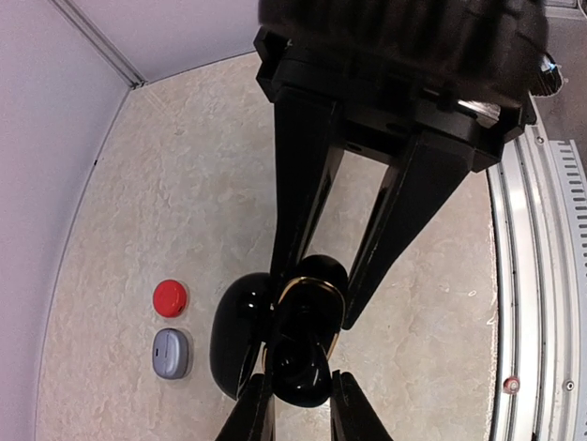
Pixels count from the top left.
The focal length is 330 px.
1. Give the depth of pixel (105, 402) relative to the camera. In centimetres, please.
It's about 38.0 cm away.
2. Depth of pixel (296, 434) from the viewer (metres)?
Around 0.290 m.
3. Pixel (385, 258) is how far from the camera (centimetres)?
That's 10.3 cm.
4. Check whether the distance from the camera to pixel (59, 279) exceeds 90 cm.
no
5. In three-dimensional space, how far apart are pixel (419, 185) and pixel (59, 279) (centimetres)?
approx 66.2 cm
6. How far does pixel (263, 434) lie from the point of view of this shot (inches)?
It's roughly 2.8 in from the lens.
